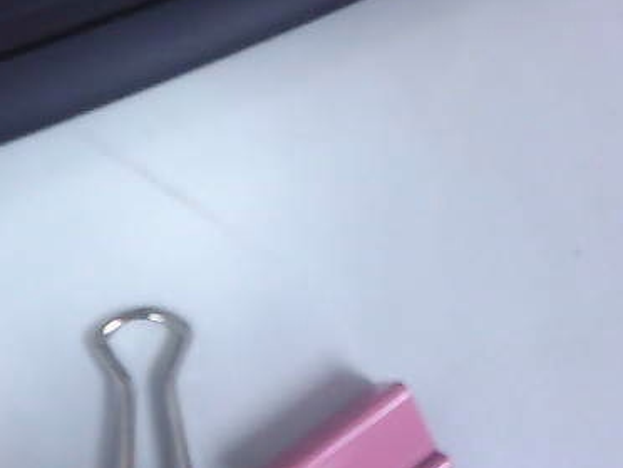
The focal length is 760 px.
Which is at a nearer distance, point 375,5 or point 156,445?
point 156,445

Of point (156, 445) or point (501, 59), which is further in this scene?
point (501, 59)

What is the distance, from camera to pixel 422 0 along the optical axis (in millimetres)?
133

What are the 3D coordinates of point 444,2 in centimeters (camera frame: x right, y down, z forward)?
(2.2, -3.9, 13.3)

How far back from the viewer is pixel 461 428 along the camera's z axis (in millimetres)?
112

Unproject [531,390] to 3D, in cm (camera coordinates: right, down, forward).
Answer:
(3.2, 2.3, 11.5)

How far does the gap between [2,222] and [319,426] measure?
56 mm

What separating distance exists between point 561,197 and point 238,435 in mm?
63

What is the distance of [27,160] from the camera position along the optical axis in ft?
0.38

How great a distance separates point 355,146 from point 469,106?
2.1 cm

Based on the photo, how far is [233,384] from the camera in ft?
0.36

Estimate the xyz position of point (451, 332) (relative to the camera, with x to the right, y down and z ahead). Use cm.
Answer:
(2.1, 1.5, 11.6)

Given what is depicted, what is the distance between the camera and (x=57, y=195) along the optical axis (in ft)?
0.37

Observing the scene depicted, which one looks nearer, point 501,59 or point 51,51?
point 51,51

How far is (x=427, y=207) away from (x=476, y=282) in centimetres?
1.4

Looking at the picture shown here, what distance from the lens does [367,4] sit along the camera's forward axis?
131 mm

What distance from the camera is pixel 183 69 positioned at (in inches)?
4.50

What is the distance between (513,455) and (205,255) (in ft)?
0.17

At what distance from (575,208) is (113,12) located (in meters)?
0.08

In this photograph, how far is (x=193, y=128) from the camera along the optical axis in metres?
0.12

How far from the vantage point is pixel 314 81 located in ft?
0.41
